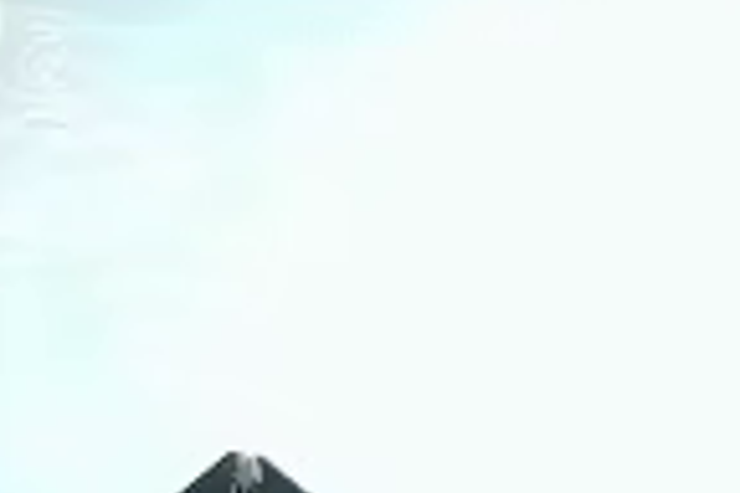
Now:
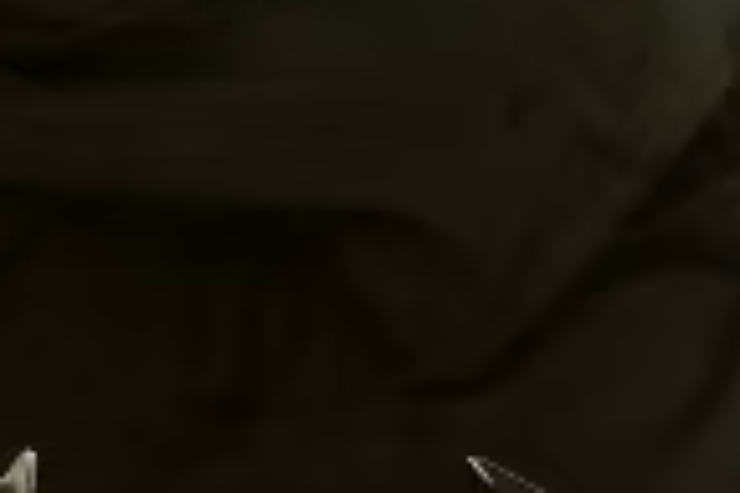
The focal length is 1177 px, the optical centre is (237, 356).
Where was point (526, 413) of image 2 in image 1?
out of view
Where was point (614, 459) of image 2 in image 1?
out of view
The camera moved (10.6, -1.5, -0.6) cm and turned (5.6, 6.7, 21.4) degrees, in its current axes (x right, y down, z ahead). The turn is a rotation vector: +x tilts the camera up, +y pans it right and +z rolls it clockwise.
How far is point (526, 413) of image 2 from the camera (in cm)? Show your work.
Match in image 1: out of view, so can't triangulate
Estimated depth ≈ 39.7 cm
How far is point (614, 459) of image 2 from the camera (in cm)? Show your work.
Match in image 1: out of view, so can't triangulate
Estimated depth ≈ 39.3 cm
